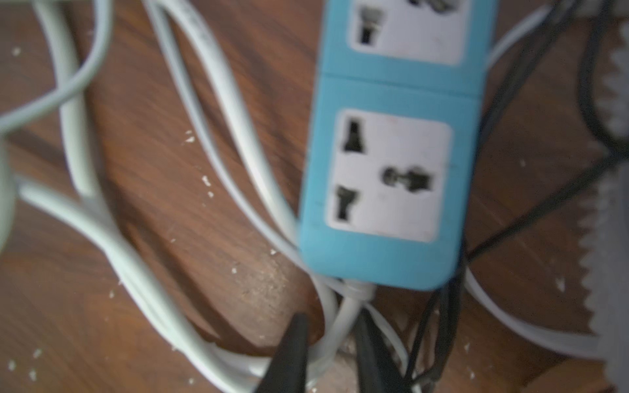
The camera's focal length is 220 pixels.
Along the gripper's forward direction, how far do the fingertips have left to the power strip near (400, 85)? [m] 0.014
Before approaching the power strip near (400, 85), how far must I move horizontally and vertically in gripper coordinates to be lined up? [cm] right by 2.0; up by 8.6
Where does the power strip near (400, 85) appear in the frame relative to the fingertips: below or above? above
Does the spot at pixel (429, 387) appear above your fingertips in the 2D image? no
